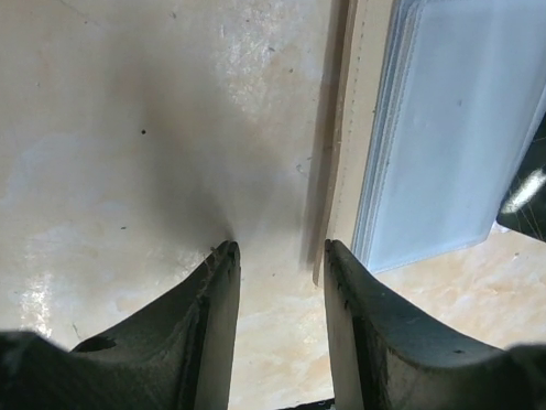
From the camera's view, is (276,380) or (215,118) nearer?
(215,118)

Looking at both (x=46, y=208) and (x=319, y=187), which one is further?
(x=319, y=187)

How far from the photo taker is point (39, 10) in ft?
0.313

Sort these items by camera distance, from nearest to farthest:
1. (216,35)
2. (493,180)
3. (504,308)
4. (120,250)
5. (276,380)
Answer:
1. (216,35)
2. (120,250)
3. (493,180)
4. (276,380)
5. (504,308)

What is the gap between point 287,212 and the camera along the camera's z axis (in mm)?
153

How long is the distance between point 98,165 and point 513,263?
199 millimetres

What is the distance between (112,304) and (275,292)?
56 millimetres

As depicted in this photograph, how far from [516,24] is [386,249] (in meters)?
0.086

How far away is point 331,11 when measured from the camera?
0.119 metres

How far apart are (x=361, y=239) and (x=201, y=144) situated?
72 millimetres

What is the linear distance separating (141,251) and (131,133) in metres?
0.038

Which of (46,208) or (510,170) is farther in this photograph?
(510,170)

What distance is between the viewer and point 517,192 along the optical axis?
0.592 ft

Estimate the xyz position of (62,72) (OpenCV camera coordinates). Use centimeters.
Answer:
(-4.6, -2.9, 10.4)

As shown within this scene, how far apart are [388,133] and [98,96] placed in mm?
84

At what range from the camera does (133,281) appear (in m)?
0.145

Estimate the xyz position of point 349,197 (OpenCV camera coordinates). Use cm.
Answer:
(2.5, -0.2, 15.7)

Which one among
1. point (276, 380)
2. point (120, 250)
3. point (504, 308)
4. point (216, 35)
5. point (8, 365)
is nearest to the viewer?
point (8, 365)

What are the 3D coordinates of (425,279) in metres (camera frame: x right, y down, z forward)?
(0.066, 0.032, 0.207)

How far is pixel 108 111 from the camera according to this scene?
11.3 centimetres

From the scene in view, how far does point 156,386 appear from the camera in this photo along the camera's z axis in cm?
5.4

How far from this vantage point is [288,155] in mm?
140

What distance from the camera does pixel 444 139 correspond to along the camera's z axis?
15.6 centimetres
